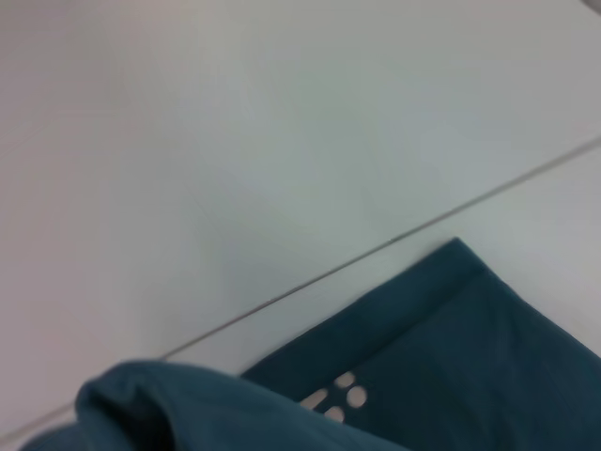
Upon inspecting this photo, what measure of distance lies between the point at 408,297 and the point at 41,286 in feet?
0.986

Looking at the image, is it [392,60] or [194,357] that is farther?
[392,60]

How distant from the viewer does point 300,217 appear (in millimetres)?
525

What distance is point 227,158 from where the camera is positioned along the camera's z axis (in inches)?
22.08

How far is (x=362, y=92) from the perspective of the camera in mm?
633

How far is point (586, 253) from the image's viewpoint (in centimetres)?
52.4

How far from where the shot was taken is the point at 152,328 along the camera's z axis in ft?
1.478

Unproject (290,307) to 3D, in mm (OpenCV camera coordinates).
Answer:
(-3, 64, 469)

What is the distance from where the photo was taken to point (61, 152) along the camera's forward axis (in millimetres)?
550

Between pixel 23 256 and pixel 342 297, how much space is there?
0.268 metres

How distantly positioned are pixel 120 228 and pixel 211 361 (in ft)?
0.492

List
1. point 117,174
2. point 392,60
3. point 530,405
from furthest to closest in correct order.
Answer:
point 392,60
point 117,174
point 530,405

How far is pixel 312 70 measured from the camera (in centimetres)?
64.9

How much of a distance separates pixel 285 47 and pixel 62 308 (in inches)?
15.29

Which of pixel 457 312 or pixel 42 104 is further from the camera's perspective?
pixel 42 104

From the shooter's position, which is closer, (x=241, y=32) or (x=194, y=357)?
(x=194, y=357)

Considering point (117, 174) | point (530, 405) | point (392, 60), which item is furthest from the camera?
point (392, 60)

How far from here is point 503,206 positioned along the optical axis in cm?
55.0

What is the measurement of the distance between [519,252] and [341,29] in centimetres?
35.0

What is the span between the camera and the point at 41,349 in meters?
0.436

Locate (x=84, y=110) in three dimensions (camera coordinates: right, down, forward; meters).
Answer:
(-0.213, -0.121, 0.585)

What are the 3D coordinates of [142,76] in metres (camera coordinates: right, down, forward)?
(-0.164, -0.165, 0.621)

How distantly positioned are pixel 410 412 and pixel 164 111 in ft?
1.237
